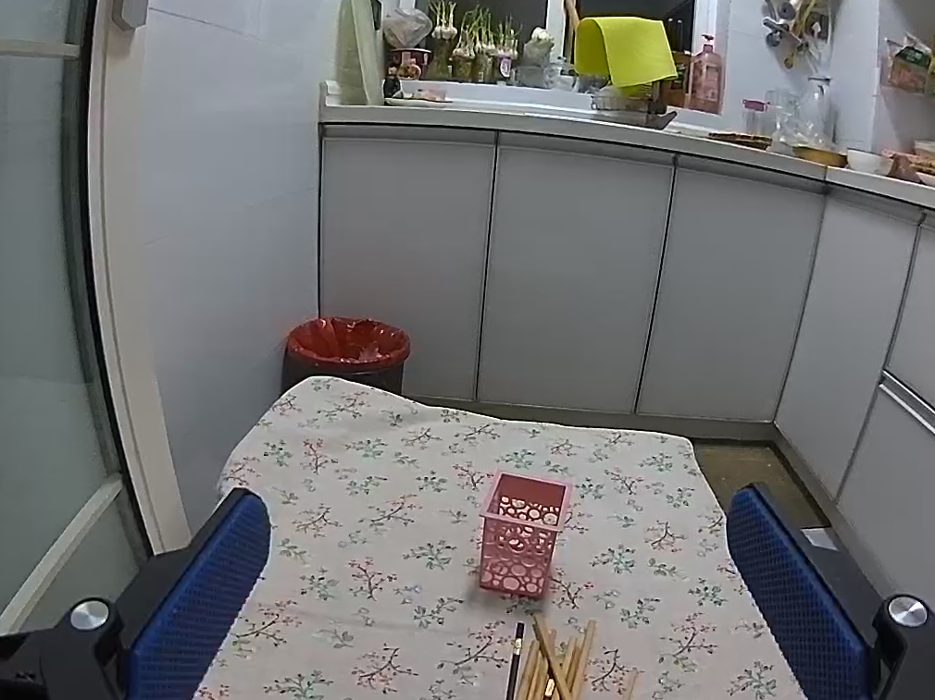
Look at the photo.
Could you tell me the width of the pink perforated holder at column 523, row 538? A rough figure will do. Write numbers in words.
Sixty-nine millimetres.
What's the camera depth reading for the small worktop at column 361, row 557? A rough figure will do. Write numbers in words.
Five hundred forty-seven millimetres.
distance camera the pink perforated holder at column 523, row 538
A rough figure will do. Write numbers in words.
Four hundred ninety-five millimetres.
